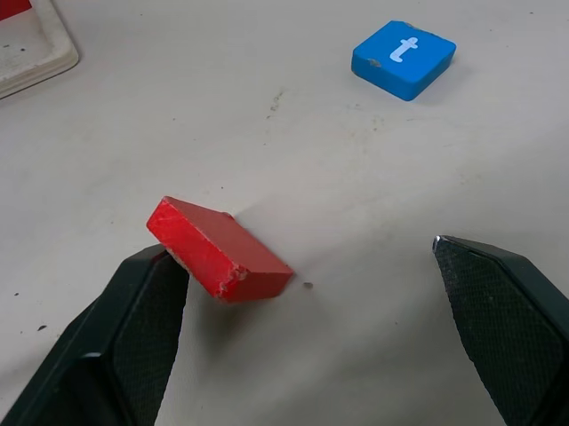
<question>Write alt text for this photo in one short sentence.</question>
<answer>A red block tilts against the left finger of an open black gripper, with a blue block marked with a white letter t lying farther away on a pale surface.</answer>
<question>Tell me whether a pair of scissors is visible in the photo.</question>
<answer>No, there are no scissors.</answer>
<question>Depth to the tilted red block at column 219, row 250, please. Answer in inches.</question>
<answer>2.9 in</answer>
<question>How far does the spot at column 470, row 355 lie from the point of view of this shot? Answer in inches.</question>
<answer>3.2 in</answer>
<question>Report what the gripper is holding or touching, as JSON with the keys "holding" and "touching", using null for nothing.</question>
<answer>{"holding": null, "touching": "red block"}</answer>
<question>I'd like to know the distance between the spot at column 251, row 133 and the tilted red block at column 219, row 250. Answer in inches.</question>
<answer>2.8 in</answer>
<question>Is it the case that the spot at column 262, row 413 is closer to the camera than the spot at column 522, row 301?</question>
<answer>No</answer>
